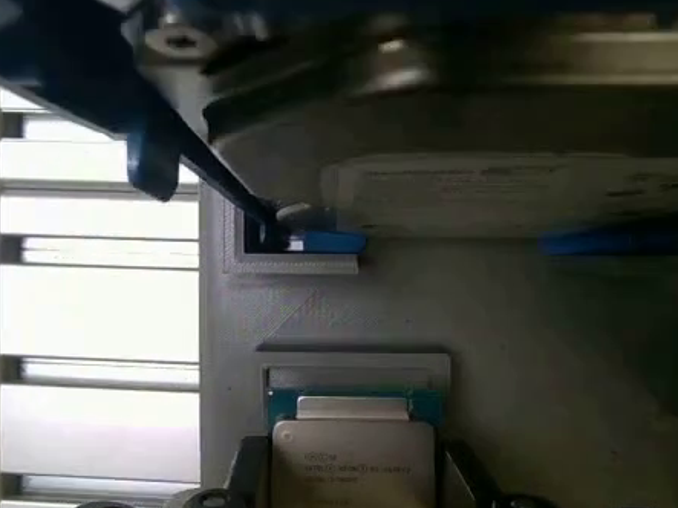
### does pixel [17, 286] exceed 95 millimetres in distance from the camera
yes

### How much more distant than the cpu located at [352, 476] is pixel [19, 312]?
approximately 48 millimetres

### How far back from the lens is pixel [423, 395]?
approximately 154 millimetres

### Distance of pixel [472, 456] from the lens?
approximately 136 millimetres

### Work out how far pixel [453, 501] is from the camera's viewpoint.
approximately 130 millimetres

### Give an estimate of the distance between pixel [423, 395] and the cpu located at [352, 476].
approximately 28 millimetres

